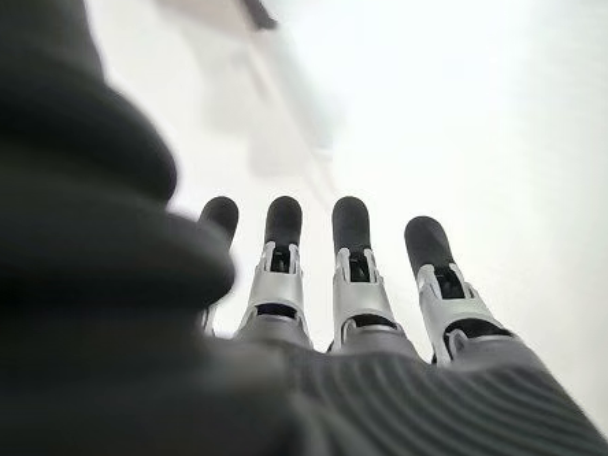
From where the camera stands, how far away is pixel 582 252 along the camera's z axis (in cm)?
62.7

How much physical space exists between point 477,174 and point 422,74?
0.156 metres

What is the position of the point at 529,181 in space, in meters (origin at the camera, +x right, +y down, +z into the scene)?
(0.303, -0.064, 0.568)

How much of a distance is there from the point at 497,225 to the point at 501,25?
263 mm

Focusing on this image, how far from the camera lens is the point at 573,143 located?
55.1 cm

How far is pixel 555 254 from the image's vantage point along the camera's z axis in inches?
24.50

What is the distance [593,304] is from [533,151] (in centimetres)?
29.1

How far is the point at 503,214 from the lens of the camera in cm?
58.6

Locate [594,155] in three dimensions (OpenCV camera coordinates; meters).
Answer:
(0.385, -0.097, 0.561)

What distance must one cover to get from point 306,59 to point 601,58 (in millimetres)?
359

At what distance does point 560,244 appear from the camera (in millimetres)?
616

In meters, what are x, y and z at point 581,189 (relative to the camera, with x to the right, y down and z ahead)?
(0.378, -0.054, 0.581)

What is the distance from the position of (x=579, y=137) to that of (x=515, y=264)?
0.195 metres

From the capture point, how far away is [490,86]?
0.508 metres

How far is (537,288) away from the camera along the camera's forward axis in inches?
25.54

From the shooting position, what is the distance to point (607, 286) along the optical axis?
25.87 inches

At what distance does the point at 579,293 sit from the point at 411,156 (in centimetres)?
35.9

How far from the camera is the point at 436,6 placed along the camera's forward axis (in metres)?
0.461
